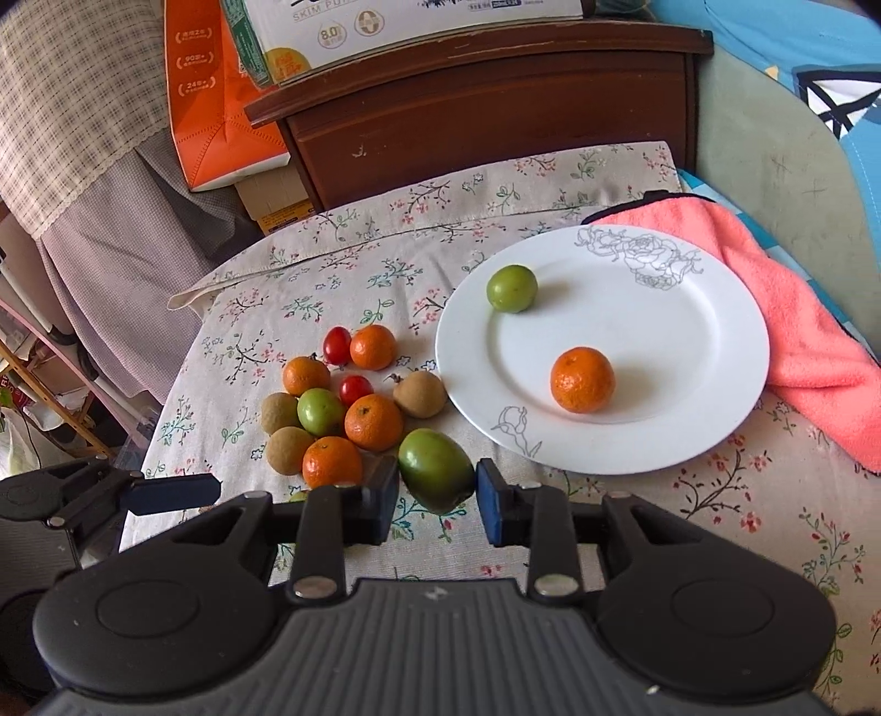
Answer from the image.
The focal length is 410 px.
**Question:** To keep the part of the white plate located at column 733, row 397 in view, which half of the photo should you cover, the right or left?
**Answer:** Left

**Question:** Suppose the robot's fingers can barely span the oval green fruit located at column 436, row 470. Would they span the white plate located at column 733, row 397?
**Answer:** No

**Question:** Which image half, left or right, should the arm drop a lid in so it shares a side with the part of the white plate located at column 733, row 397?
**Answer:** Right

